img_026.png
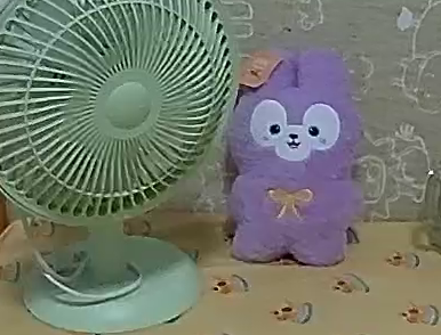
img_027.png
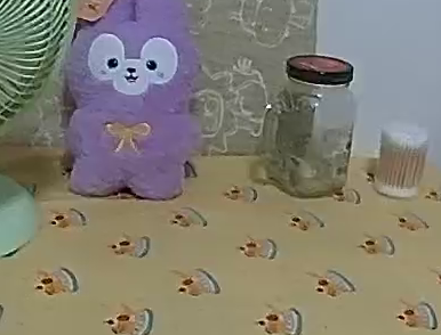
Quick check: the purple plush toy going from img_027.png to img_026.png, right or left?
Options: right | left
right
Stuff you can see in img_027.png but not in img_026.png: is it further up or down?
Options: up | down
down
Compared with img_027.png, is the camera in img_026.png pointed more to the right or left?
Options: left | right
left
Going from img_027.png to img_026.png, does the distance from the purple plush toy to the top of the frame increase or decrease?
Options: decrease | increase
increase
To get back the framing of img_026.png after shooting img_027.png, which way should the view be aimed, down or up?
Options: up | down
up
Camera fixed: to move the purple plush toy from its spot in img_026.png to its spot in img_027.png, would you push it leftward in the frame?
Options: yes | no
yes
